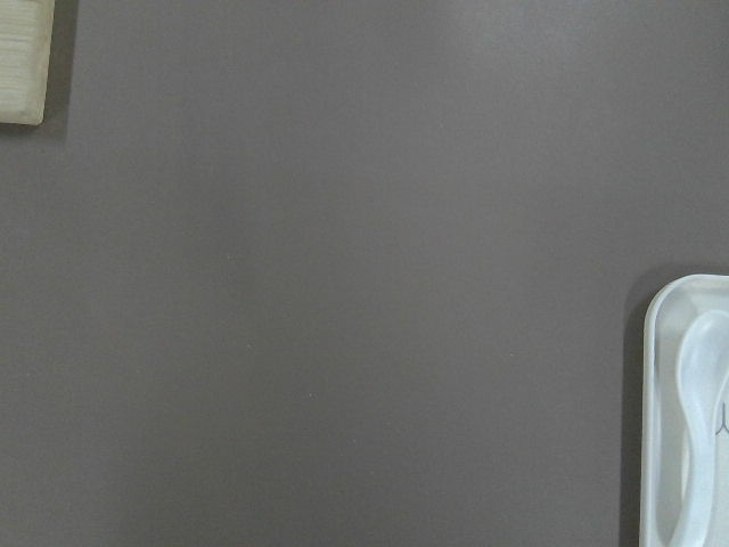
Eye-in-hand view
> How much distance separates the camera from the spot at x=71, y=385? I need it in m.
0.29 meters
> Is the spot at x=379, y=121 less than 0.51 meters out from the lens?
Yes
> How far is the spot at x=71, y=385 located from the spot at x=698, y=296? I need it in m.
0.37 meters
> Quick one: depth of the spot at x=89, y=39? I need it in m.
0.30 meters
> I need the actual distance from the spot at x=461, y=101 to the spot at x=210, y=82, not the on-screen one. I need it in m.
0.15 meters
